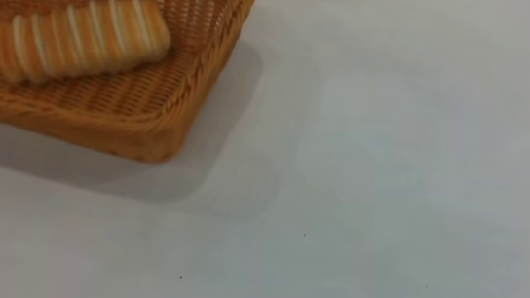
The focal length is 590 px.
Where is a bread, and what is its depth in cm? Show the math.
Pixel: (111, 36)
Edge pixels: (76, 8), (89, 74)
Size in pixels = sqrt((89 - 76)^2 + (74 - 8)^2) = 67 px
Actual size ≈ 5.6 cm
Distance from the camera = focal length * actual size / size in pixels = 590 * 5.6 / 67 = 49.3 cm
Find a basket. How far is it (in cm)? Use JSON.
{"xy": [118, 125], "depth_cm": 41.1}
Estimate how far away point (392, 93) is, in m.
0.57
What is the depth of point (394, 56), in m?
0.59
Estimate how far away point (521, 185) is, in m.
0.52
